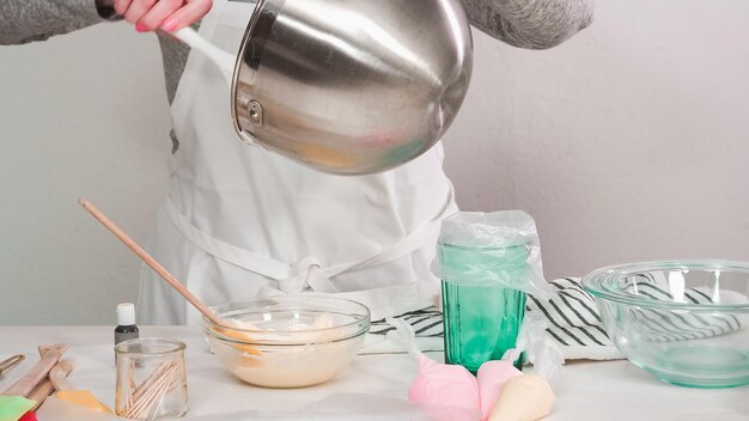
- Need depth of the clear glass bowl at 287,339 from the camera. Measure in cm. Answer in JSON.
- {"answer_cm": 147.5}
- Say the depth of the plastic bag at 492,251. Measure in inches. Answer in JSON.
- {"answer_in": 58.3}
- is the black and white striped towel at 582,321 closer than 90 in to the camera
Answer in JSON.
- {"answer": true}
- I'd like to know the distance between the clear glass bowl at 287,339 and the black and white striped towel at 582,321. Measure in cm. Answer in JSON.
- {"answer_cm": 37.3}
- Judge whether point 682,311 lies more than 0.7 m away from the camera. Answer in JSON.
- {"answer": true}
